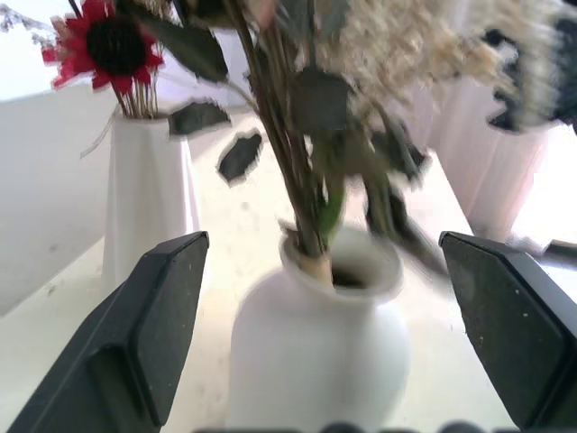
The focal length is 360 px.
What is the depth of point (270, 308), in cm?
14.3
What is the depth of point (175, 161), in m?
0.232
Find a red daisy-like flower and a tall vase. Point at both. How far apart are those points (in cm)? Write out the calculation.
Red daisy-like flower: at (99, 42), depth ≈ 17.3 cm
Tall vase: at (153, 209), depth ≈ 23.3 cm
Offset in the image plane ≈ 8.2 cm
Depth offset = 23.3 - 17.3 = 6.0 cm
Total distance = √(offset in the image plane² + depth offset²) = √(8.2² + 6.0²) = 10.2 cm
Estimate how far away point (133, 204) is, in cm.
22.8
